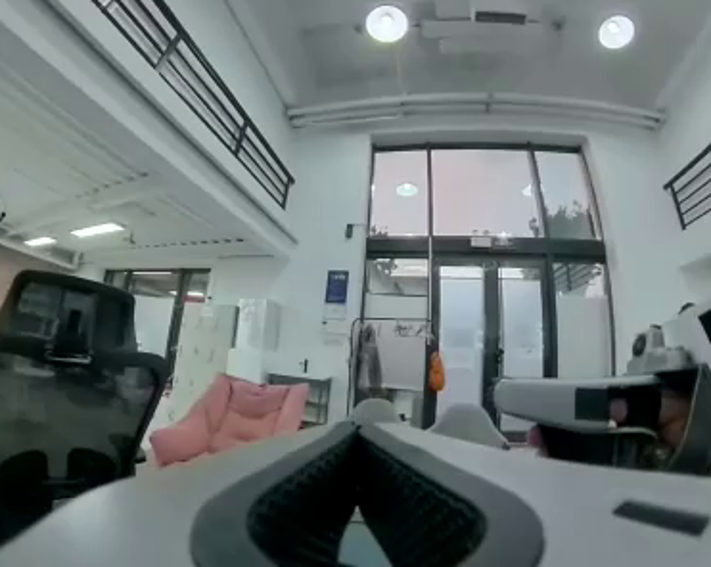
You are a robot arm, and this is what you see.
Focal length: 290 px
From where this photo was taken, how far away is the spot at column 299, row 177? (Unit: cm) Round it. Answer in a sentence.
The camera is separated from the spot at column 299, row 177 by 440 centimetres.
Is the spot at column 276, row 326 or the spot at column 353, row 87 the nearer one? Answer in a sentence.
From the camera's viewpoint, the closer of the spot at column 276, row 326 and the spot at column 353, row 87 is the spot at column 276, row 326.
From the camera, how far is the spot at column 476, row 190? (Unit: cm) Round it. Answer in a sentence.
The distance between the lens and the spot at column 476, row 190 is 415 centimetres.
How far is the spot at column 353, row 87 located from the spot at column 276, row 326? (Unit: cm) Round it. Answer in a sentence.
The actual distance between the spot at column 353, row 87 and the spot at column 276, row 326 is close to 414 centimetres.
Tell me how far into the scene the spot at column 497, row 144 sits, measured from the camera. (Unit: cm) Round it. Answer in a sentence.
In this image, the depth of the spot at column 497, row 144 is roughly 429 centimetres.
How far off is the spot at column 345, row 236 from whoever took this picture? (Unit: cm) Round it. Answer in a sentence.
The distance between the lens and the spot at column 345, row 236 is 401 centimetres.
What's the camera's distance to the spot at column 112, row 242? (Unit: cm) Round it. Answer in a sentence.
From the viewpoint of this photo, the spot at column 112, row 242 is 388 centimetres away.
